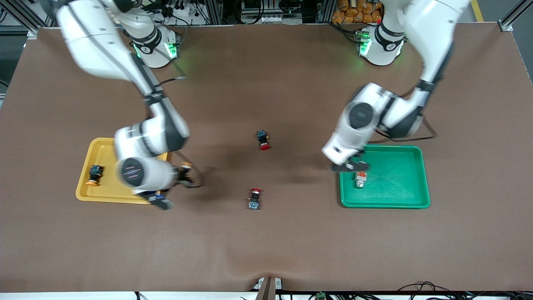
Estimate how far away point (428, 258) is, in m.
0.976
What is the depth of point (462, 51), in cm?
129.0
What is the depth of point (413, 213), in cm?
102.7
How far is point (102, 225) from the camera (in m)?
1.033
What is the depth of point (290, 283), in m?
0.946
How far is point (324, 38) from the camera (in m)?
1.320
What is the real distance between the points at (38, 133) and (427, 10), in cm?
146.8
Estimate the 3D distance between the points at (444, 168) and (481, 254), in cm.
32.6
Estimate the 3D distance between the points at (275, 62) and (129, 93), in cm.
68.3
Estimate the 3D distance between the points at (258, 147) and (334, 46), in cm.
63.3
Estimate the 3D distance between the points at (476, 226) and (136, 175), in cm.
116.8
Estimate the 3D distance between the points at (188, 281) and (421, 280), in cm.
81.8
